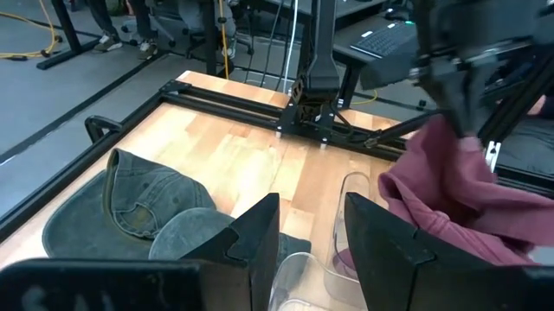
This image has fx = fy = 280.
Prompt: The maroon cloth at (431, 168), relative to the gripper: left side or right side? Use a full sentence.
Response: Relative to the gripper, the maroon cloth at (431, 168) is on the right.

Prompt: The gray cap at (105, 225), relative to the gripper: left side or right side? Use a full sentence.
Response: Relative to the gripper, the gray cap at (105, 225) is on the left.

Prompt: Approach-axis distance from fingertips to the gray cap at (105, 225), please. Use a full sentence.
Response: The remaining forward travel before the fingers are even with the gray cap at (105, 225) is 25.8 cm.

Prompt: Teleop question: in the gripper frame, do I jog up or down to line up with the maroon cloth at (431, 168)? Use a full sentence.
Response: In the gripper frame, the vertical direction toward the maroon cloth at (431, 168) is down.

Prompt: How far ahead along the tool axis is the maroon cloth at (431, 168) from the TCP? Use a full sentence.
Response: Only counting the approach direction, the maroon cloth at (431, 168) is forward of the fingertip plane by 21.4 cm.

